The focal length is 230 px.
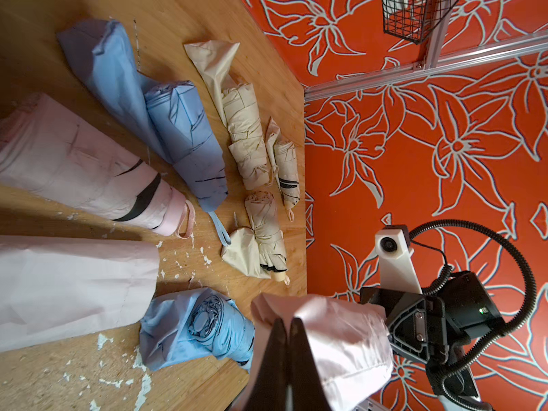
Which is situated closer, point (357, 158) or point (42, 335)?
point (42, 335)

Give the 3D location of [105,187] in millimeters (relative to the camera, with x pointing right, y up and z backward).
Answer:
(-143, 15, -207)

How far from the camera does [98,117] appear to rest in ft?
0.792

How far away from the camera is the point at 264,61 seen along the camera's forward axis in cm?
54.4

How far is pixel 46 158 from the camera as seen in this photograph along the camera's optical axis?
0.564 feet

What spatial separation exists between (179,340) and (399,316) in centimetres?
27.2

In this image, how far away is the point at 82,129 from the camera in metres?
0.193

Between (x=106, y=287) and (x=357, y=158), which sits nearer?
(x=106, y=287)

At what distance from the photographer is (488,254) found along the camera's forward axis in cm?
59.8

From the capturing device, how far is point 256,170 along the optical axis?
42.6 centimetres

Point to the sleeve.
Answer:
(340, 331)

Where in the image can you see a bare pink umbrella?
(73, 167)

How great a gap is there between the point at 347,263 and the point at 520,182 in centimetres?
51.6

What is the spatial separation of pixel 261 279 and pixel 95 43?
434mm

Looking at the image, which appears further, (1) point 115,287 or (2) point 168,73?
(2) point 168,73

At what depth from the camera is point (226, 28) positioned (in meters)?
0.420

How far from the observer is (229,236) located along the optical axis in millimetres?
403

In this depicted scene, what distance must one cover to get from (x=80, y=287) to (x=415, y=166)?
0.794m

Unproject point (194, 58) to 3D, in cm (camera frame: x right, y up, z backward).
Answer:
(-11.3, 19.9, -33.5)
